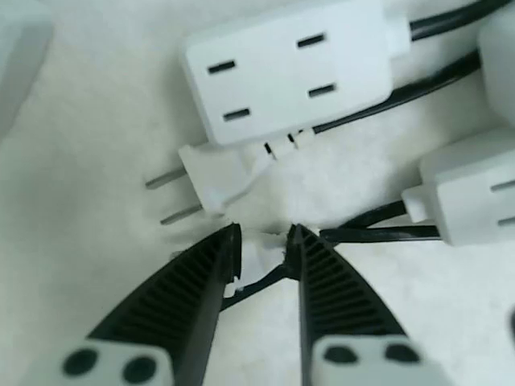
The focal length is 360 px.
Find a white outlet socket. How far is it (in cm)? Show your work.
Position in the image: (290, 68)
Edges: (194, 98), (410, 33)
Apparent size = √((410 - 194)² + (98 - 33)²) = 226 px
Real size ≈ 6.2 cm
Depth = focal length × real size / apparent size = 360 × 6.2 / 226 = 9.9 cm
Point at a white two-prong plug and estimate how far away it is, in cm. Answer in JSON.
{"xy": [211, 174], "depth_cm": 12.5}
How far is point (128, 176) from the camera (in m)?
0.14
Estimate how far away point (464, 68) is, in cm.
11.3
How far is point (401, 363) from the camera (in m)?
0.07
